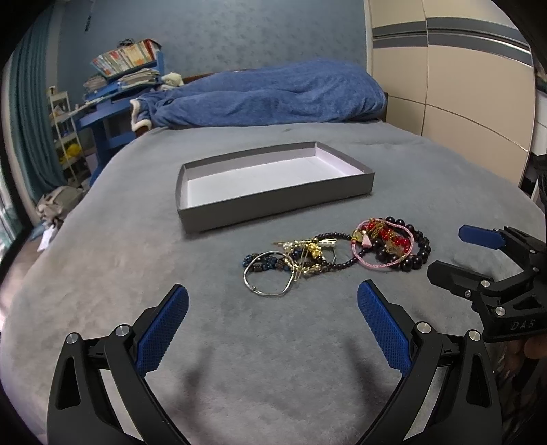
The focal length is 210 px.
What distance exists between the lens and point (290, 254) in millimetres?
208

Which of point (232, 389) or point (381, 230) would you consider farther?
point (381, 230)

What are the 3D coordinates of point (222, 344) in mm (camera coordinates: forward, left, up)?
(137, 39, -89)

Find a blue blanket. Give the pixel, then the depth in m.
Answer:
[274,92], 0.946 m

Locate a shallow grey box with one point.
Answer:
(274,202)

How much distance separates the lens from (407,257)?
185 millimetres

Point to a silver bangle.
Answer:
[268, 293]

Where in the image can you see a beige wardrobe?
[462, 86]

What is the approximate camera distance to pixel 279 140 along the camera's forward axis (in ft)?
1.97

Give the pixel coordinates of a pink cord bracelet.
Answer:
(378, 264)

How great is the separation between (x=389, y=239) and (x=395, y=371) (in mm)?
151

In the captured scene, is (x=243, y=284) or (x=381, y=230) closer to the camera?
(x=243, y=284)

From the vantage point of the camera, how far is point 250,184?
1.157ft

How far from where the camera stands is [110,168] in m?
0.48

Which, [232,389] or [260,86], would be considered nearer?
[232,389]

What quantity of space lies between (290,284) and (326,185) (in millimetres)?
152

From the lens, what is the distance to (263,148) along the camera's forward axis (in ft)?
1.35

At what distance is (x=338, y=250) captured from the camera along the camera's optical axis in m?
0.22

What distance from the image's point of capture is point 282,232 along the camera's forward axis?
0.25 meters

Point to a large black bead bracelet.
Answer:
(415, 262)

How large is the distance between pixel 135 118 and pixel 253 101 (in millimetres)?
619

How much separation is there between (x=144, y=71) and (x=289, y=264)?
1433mm

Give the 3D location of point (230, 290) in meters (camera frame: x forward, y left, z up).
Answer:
(0.182, 0.039, -0.058)
